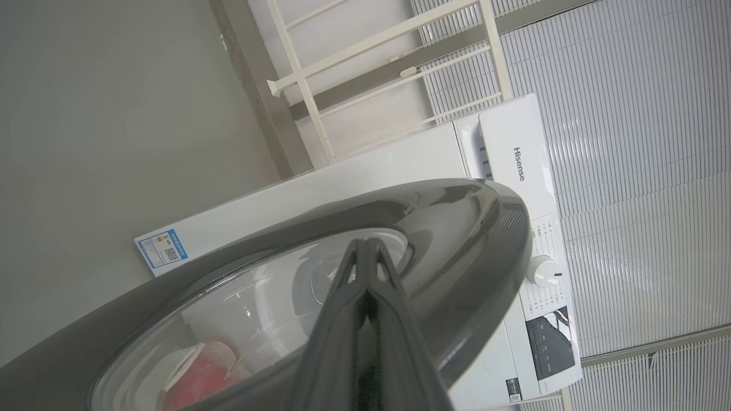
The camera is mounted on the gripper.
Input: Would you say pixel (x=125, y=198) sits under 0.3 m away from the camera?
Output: No
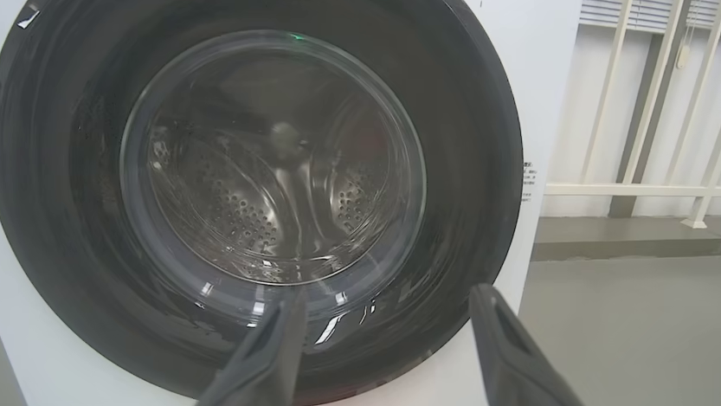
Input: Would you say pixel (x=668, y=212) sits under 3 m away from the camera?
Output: Yes
